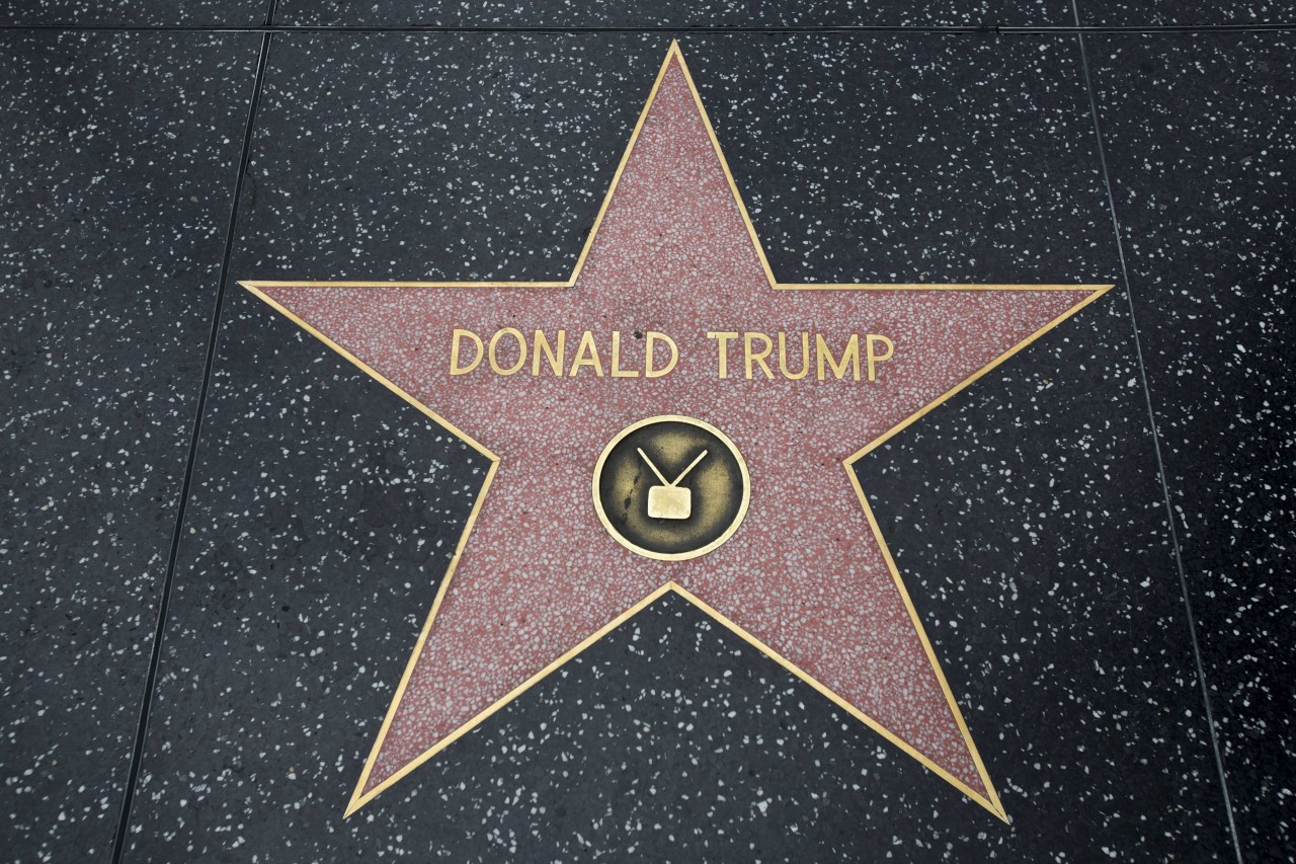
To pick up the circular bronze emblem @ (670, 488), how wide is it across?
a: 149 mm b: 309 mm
a
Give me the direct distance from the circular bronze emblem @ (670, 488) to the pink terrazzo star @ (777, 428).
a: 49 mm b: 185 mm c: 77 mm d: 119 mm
d
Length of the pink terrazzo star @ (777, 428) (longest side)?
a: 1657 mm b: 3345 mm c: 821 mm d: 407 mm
c
